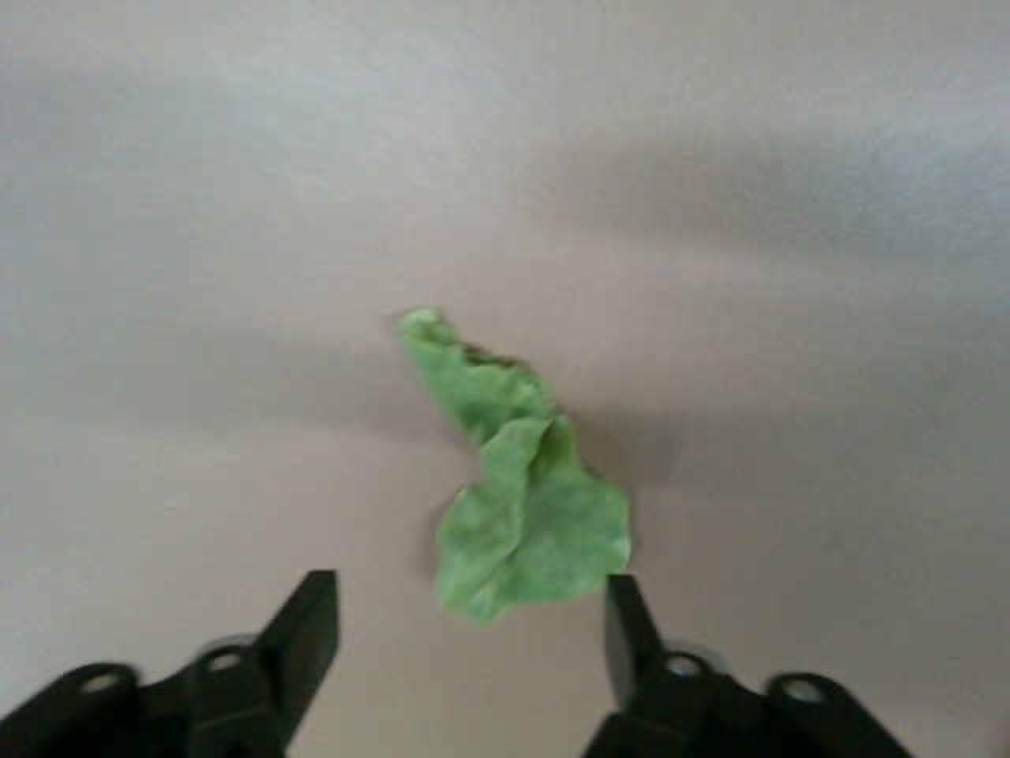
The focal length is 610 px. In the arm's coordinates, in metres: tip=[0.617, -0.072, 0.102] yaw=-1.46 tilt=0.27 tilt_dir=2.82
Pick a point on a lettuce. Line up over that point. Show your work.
Lettuce: pixel (529, 498)
Going straight down, the gripper lands at: (506, 479)
Gap right in the image: about 0.007 m
Gap up in the image: about -0.016 m
Image right, in the arm's axes = (cos(yaw), sin(yaw)) = (cos(-1.46), sin(-1.46)) = (0.111, -0.994)
Image up, in the arm's axes = (-sin(yaw), cos(yaw)) = (0.994, 0.111)
Move = gap right * image right + gap up * image up = 0.007 * (0.111, -0.994) + (-0.016) * (0.994, 0.111) = (-0.015, -0.009) m
New position = tip + move = (0.617, -0.072) + (-0.015, -0.009) = (0.602, -0.081) m
Length of the move = sqrt((-0.015)^2 + (-0.009)^2) = 0.017 m
Lined up to begin with (within 0.02 m)? 0.017 < 0.02, so yes
